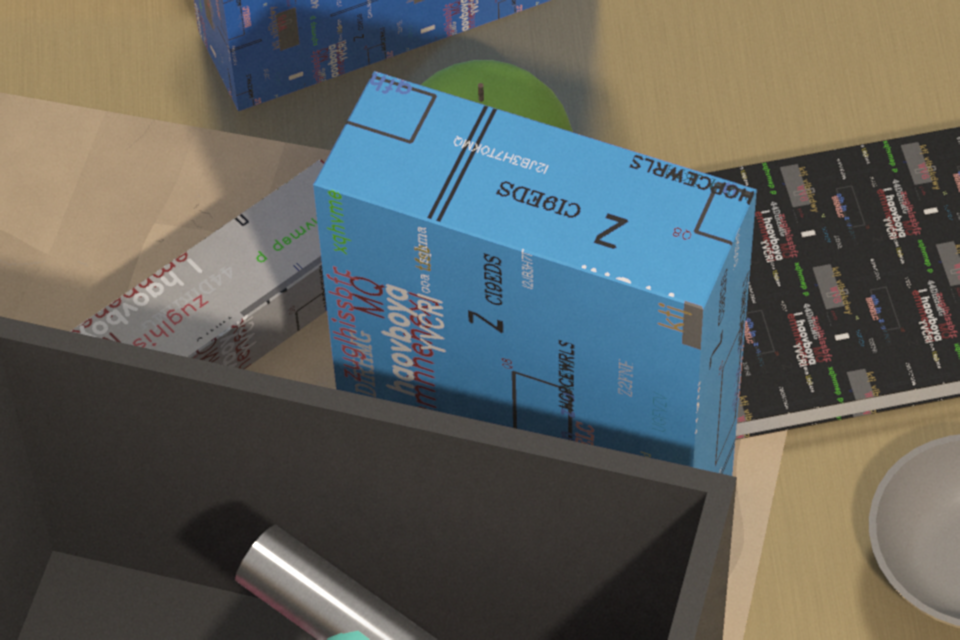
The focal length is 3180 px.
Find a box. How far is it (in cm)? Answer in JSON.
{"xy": [533, 277], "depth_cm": 120.3}
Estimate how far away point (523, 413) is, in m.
1.287
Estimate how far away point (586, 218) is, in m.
1.199
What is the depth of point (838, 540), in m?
1.364
